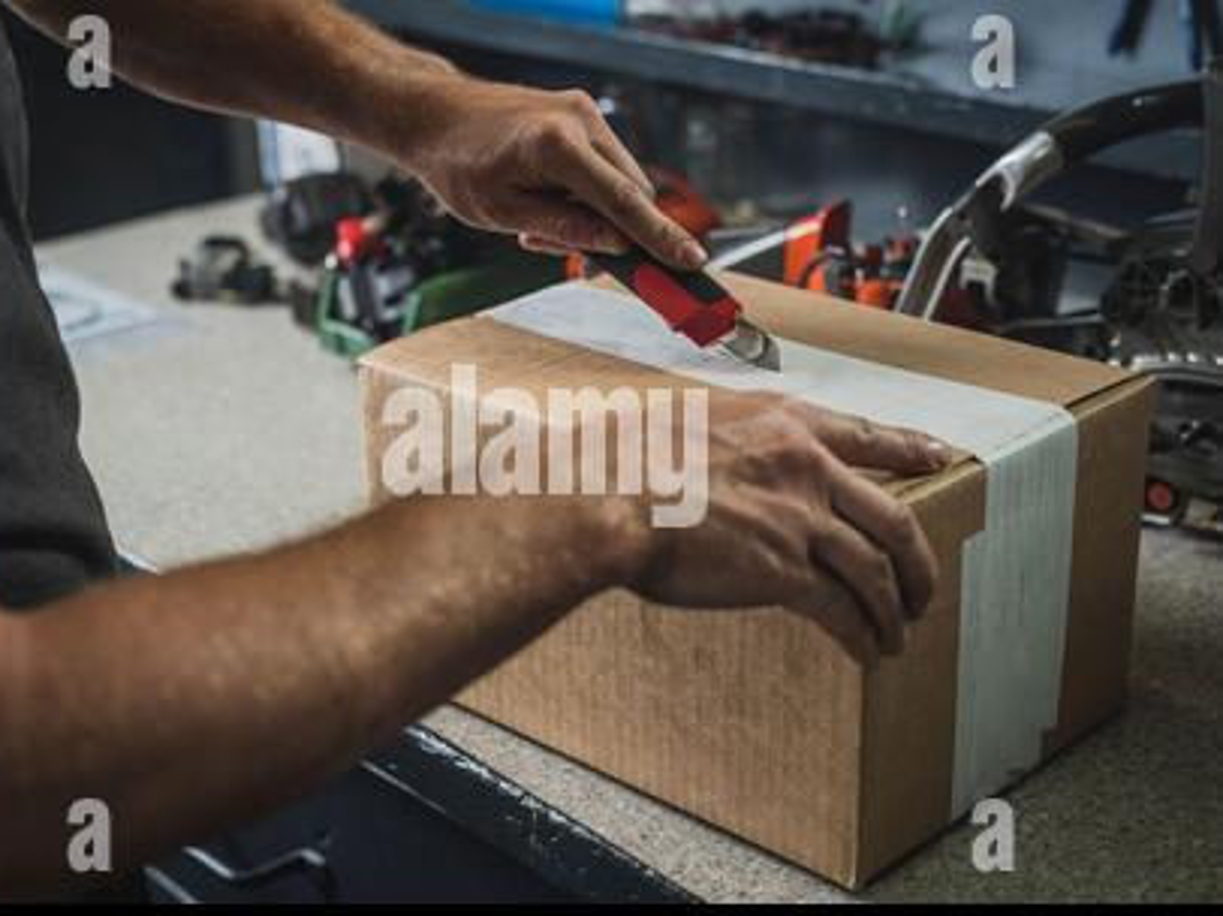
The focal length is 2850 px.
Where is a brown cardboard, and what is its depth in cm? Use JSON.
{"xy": [778, 670], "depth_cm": 145.2}
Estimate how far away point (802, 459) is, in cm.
130.4
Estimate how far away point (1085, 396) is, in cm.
151.8
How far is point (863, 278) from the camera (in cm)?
193.6
